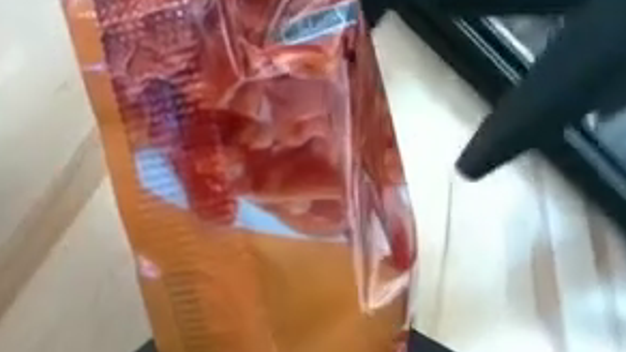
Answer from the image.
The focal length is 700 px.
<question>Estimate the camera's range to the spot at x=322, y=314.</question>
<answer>Approximately 74 mm.</answer>
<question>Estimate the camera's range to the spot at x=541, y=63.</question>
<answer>Approximately 193 mm.</answer>
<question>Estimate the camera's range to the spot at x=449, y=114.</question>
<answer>Approximately 416 mm.</answer>
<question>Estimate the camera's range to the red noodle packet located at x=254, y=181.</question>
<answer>Approximately 70 mm.</answer>
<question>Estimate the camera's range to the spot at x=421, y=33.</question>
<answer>Approximately 457 mm.</answer>
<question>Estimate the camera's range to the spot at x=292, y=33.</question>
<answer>Approximately 71 mm.</answer>
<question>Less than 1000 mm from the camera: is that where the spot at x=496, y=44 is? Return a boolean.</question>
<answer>true</answer>
